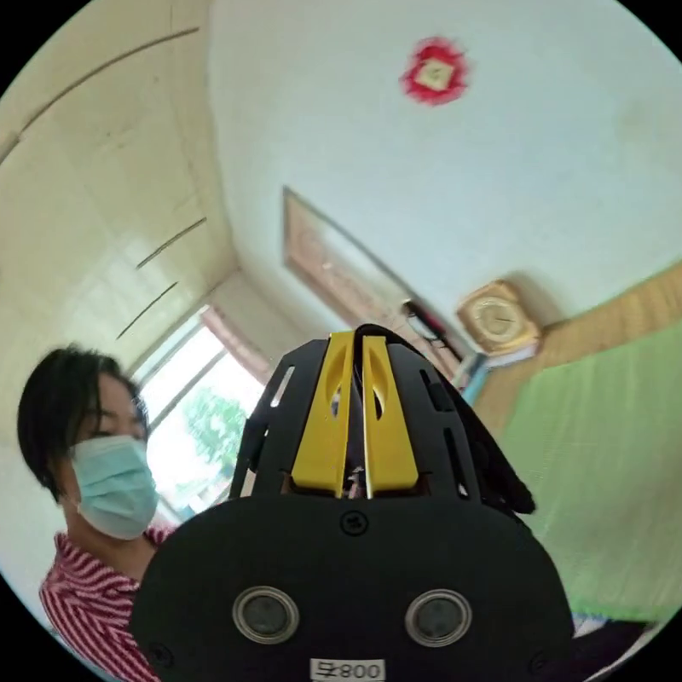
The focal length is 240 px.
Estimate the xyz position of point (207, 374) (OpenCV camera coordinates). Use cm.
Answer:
(-187.7, 47.2, 307.6)

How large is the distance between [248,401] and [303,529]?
11.056 feet

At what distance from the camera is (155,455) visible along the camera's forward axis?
8.780ft

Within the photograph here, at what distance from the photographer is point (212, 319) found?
297.5 cm

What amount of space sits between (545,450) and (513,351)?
59.3cm

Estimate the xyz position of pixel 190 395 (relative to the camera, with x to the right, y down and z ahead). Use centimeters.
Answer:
(-213.0, 77.2, 297.9)

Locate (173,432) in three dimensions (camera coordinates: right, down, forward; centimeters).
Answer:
(-240.7, 129.9, 282.4)

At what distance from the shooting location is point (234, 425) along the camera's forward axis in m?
2.985

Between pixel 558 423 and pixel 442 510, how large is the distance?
37.02 inches

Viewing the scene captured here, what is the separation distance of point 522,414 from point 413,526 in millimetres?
1070

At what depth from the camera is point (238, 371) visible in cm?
314.4

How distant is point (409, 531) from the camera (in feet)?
0.140

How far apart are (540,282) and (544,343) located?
323mm

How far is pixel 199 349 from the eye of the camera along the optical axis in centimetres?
312.0

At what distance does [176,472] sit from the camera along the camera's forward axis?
105.44 inches

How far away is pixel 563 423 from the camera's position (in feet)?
1.872

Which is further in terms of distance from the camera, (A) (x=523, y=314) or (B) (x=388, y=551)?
(A) (x=523, y=314)

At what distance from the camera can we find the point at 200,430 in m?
2.902

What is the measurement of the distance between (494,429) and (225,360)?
3234 millimetres

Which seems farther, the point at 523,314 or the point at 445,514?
the point at 523,314
